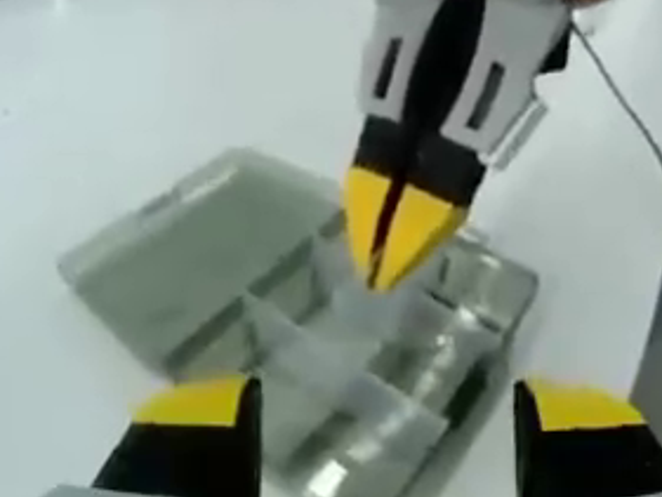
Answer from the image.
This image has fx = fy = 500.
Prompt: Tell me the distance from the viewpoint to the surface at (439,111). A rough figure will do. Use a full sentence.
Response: The camera is separated from the surface at (439,111) by 19 centimeters.

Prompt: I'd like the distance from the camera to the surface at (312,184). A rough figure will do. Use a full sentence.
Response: In this image, the depth of the surface at (312,184) is roughly 33 centimeters.

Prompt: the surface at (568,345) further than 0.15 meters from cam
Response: yep

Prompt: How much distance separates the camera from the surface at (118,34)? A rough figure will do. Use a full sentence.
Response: In this image, the depth of the surface at (118,34) is roughly 60 centimeters.

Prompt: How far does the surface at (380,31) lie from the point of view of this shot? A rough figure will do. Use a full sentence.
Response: From where the picture was taken, the surface at (380,31) is about 19 centimeters away.

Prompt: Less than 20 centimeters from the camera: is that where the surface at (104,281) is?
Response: nope

